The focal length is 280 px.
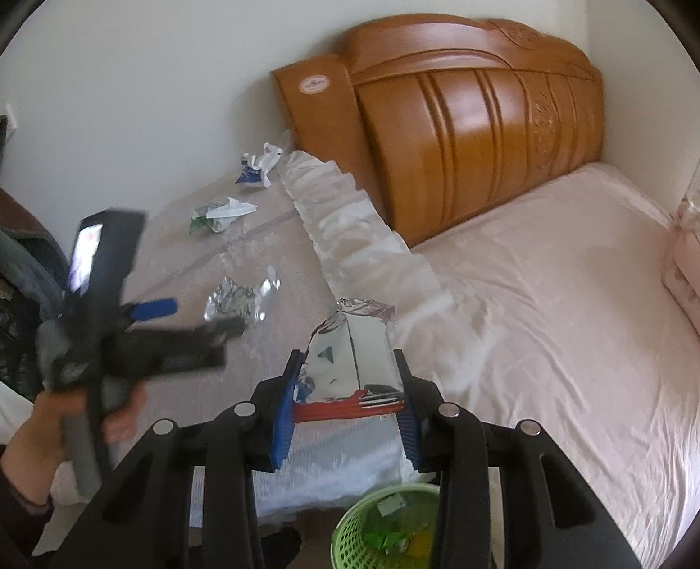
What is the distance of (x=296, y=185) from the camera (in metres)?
0.42

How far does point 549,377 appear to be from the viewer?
0.44 m

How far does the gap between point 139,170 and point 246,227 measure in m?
0.36

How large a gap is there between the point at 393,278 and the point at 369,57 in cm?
47.0

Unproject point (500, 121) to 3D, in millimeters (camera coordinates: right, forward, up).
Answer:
(394, 556, 427)

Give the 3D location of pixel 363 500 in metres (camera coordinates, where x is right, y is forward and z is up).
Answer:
(0.025, 0.367, -0.366)

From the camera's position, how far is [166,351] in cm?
13.1

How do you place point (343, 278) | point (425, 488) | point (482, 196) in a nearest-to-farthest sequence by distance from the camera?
point (343, 278) < point (425, 488) < point (482, 196)

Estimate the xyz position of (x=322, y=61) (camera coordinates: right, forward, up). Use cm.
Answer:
(-5.0, 40.2, 42.3)

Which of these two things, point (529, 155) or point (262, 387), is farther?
point (529, 155)

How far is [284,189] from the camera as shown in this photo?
1.411 feet

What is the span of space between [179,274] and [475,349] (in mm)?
398

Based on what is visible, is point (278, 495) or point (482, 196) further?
point (482, 196)

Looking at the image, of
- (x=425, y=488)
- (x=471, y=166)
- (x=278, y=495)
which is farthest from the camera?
(x=471, y=166)

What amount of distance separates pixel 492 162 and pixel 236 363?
0.74 m

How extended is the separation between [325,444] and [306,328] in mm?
113

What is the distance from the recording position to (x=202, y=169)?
527mm

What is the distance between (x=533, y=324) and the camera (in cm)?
51.9

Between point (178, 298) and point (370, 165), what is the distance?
1.483 ft

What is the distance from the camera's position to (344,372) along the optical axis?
0.357 ft

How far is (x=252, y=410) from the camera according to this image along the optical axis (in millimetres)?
75

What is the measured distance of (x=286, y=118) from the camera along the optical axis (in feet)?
1.55

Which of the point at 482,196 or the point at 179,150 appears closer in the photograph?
the point at 179,150
